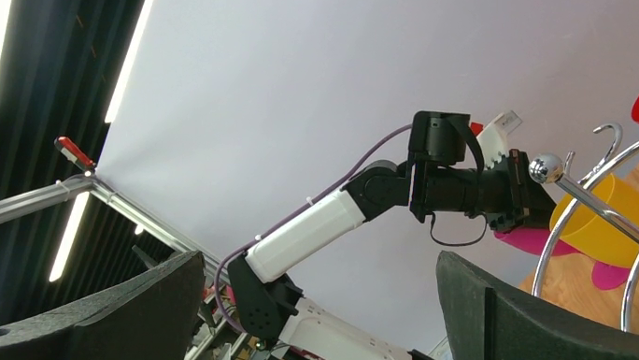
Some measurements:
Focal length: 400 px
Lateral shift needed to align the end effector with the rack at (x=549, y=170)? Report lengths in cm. 9.8 centimetres to the right
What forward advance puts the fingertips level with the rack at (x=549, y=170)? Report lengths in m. 0.042 metres
